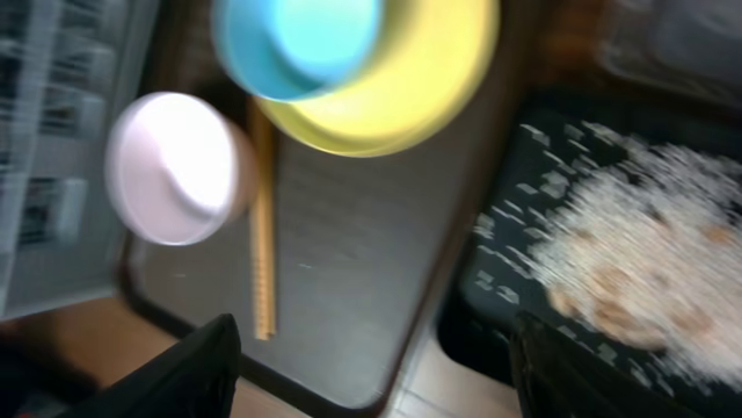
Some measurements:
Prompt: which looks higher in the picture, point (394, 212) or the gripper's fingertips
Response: Point (394, 212) is higher in the picture.

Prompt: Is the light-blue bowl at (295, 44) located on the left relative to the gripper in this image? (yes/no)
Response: yes

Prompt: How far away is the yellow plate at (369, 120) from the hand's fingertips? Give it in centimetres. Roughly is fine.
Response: That's about 22 centimetres.

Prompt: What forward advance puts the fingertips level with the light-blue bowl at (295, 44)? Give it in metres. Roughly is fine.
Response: It's 0.26 metres.

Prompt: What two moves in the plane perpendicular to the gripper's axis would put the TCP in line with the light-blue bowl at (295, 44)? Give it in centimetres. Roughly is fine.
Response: Move 6 centimetres left and 6 centimetres up.

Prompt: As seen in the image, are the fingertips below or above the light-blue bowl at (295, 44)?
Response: The fingertips appear below the light-blue bowl at (295, 44) in the image.

